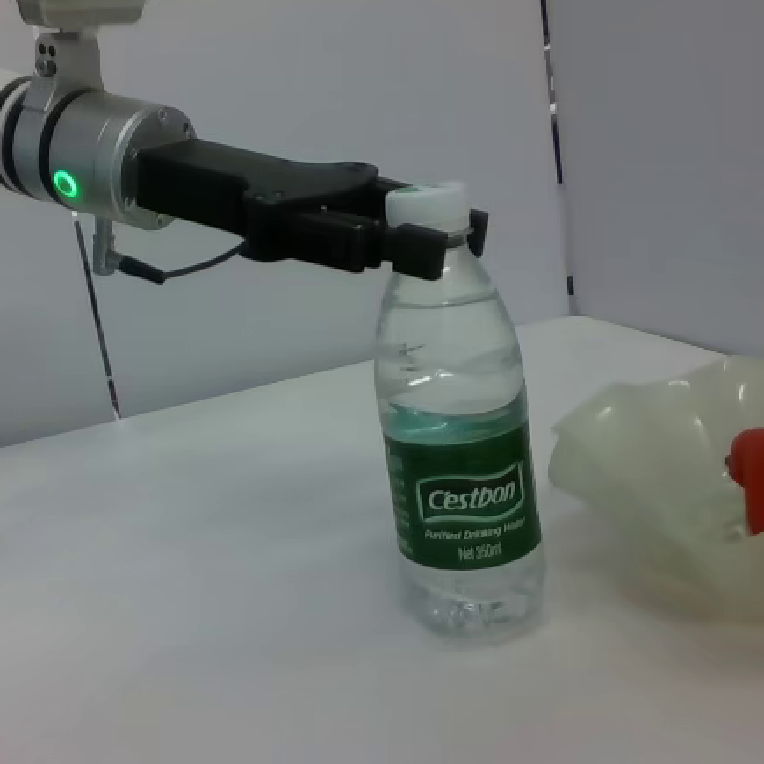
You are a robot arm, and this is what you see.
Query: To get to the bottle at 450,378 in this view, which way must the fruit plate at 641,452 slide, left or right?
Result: left
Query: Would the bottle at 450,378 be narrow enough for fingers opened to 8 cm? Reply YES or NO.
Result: YES.
